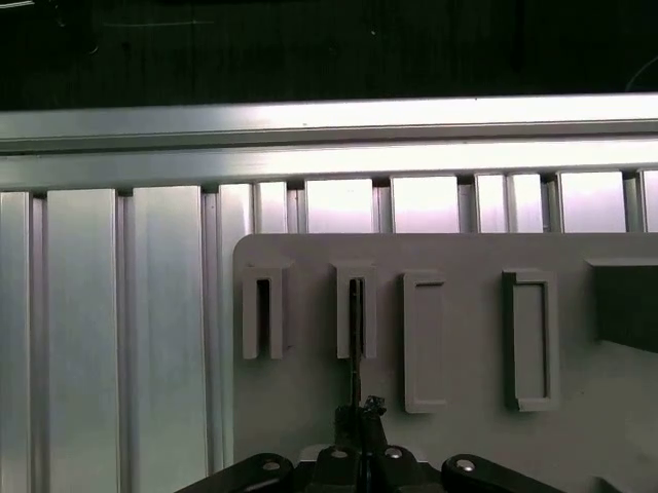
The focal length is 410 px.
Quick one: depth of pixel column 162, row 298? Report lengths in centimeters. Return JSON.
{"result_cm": 18.4}
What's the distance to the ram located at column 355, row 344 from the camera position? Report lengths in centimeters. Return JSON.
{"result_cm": 16.1}
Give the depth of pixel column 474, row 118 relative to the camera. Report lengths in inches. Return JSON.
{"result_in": 7.5}
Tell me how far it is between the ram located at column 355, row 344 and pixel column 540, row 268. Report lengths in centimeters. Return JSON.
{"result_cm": 9.1}
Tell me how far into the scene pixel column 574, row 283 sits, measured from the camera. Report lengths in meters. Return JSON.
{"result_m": 0.181}
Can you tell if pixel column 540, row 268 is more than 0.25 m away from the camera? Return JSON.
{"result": false}
